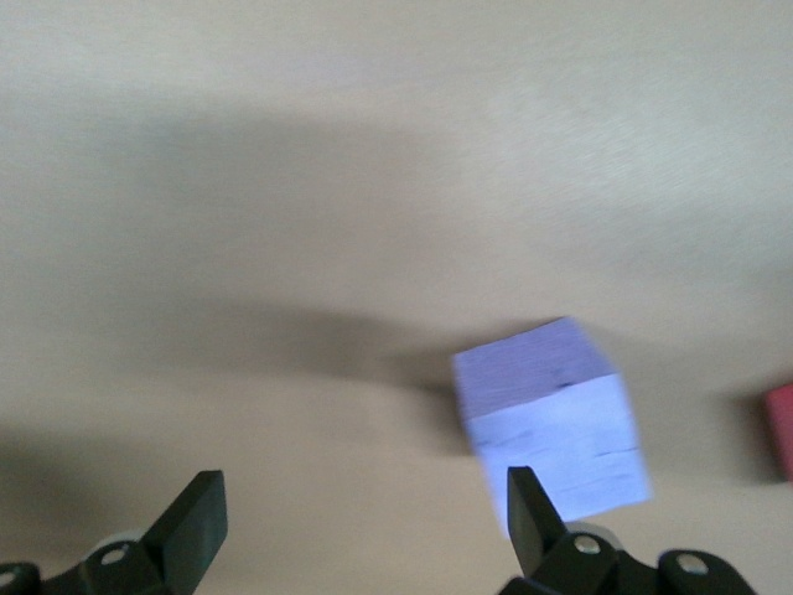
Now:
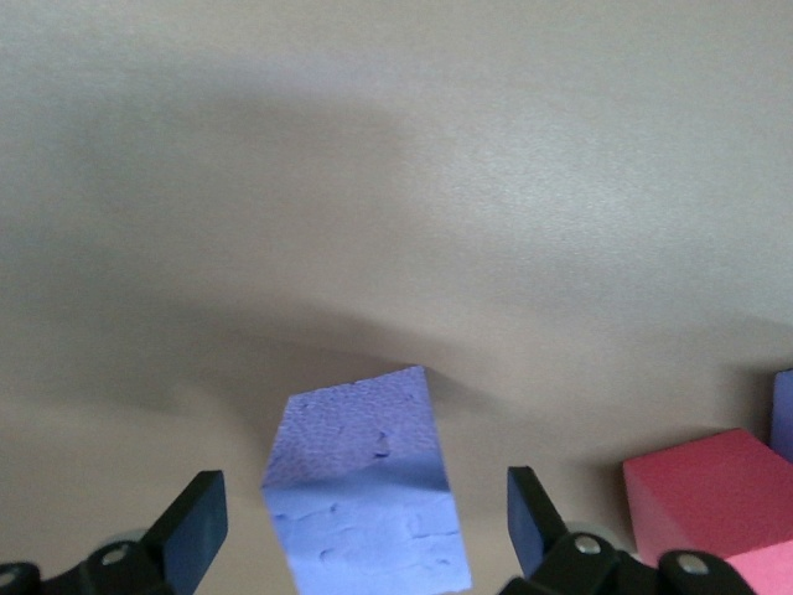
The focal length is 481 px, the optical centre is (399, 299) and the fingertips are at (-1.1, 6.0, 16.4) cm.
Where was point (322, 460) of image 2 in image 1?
[510, 395]
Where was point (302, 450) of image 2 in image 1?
[489, 390]
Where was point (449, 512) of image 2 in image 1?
[626, 431]
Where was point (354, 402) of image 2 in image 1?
[519, 351]
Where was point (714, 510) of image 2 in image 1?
out of view
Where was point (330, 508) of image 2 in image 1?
[524, 434]
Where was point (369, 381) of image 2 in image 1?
[524, 334]
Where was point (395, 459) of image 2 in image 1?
[575, 387]
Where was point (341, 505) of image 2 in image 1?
[533, 430]
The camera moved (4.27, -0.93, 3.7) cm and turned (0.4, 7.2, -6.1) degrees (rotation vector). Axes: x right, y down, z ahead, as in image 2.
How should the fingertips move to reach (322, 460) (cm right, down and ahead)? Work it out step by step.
In image 1: (510, 395)
Lens distortion: small
With the camera's turn undone = (510, 395) rotated by (-0.4, -7.2, 6.1) degrees = (437, 404)
Shift in x = 437 - 322 = 115 px
Pixels from centre = 437 - 399 = 38 px
Depth = (focal length · move right - pixels from centre · move ahead) / shift = (481 · 4.27 - 38 · 3.7) / 115 = (2053.87 - 140.6) / 115 = 1913.27 / 115 = 16.6 cm
Right of the camera = (x - centre x) · depth / focal length = (322 - 399) · 16.6 / 481 = -2.7 cm
Down from the camera = (y - centre y) · depth / focal length = (460 - 299) · 16.6 / 481 = 5.6 cm
Offset = (right, down, depth) - fingertips = (-2.7, 5.6, 16.6) - (-1.1, 6.0, 16.4) = (-1.6, -0.4, 0.2) cm
Would the fingertips close on that exact spot? yes
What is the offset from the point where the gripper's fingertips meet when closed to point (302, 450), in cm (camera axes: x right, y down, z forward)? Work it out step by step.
In image 1: (489, 390)
Lens distortion: small
With the camera's turn undone = (489, 390) rotated by (-0.4, -7.2, 6.1) degrees = (418, 398)
Shift in x = 418 - 302 = 116 px
Pixels from centre = 418 - 399 = 19 px
Depth = (focal length · move right - pixels from centre · move ahead) / shift = (481 · 4.27 - 19 · 3.7) / 116 = (2053.87 - 70.3) / 116 = 1983.57 / 116 = 17.1 cm
Right of the camera = (x - centre x) · depth / focal length = (302 - 399) · 17.1 / 481 = -3.4 cm
Down from the camera = (y - centre y) · depth / focal length = (450 - 299) · 17.1 / 481 = 5.4 cm
Offset = (right, down, depth) - fingertips = (-3.4, 5.4, 17.1) - (-1.1, 6.0, 16.4) = (-2.3, -0.6, 0.7) cm
Would the fingertips close on that exact spot? maybe
